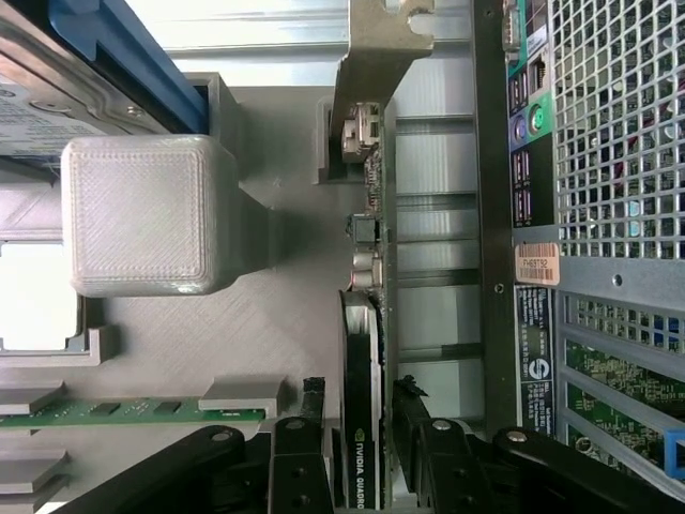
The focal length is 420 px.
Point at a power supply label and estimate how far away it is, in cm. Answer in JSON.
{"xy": [533, 300], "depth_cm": 20.4}
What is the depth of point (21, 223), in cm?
20.7
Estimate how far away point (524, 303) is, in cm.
20.4
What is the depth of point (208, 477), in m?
0.088
